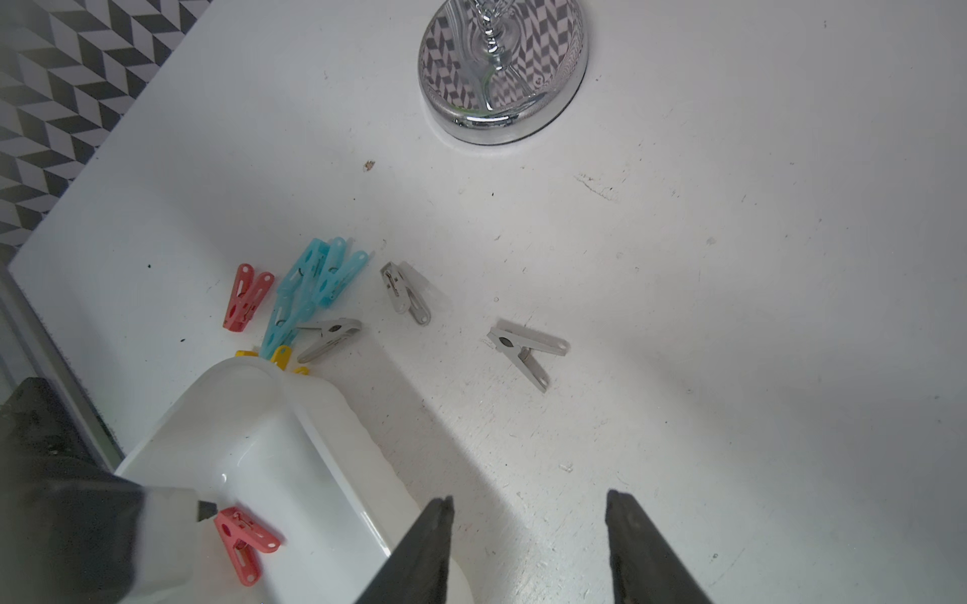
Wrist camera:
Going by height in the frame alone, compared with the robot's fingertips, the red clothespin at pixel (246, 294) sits higher.
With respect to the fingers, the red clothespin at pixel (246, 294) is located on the left.
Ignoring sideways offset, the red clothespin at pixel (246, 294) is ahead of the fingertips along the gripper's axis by 20 centimeters.
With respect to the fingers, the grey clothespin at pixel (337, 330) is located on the left.
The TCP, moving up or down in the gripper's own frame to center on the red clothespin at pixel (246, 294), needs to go 3 centimeters down.
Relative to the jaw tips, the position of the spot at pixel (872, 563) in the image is lower.
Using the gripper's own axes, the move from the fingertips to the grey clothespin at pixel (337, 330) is 13 centimeters left, 4 centimeters down and 17 centimeters forward.
